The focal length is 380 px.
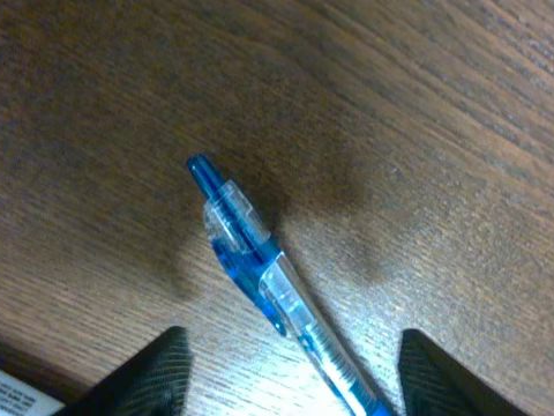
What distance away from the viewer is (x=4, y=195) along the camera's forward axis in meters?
0.102

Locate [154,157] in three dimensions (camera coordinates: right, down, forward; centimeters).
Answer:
(-3.2, -1.3, 10.1)

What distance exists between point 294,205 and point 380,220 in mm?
25

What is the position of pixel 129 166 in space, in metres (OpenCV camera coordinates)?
(-0.039, -0.011, 0.101)

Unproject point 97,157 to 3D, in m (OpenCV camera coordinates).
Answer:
(-0.047, -0.013, 0.100)

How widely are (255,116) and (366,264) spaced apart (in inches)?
2.07

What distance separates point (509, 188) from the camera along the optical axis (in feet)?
0.347

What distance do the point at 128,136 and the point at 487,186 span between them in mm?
101

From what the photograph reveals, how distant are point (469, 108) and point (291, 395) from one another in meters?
0.100

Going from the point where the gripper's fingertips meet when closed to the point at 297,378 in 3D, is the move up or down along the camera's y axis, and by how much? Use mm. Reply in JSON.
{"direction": "down", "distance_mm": 18}

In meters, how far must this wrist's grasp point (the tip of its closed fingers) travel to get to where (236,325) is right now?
0.023

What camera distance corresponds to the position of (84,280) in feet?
0.351

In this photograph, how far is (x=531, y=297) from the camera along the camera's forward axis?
0.370 feet

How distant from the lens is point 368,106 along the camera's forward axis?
0.328 feet

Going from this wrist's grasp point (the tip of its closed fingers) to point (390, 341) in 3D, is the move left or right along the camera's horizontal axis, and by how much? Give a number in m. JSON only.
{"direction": "right", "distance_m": 0.031}

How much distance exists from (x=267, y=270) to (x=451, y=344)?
65mm

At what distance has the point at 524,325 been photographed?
11.5cm

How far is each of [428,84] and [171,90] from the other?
68 millimetres

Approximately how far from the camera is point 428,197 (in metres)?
0.105

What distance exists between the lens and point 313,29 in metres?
0.096

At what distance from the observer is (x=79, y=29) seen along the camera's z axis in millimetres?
94

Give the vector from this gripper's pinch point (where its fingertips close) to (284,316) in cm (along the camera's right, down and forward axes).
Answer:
(-0.2, -0.5, 0.9)
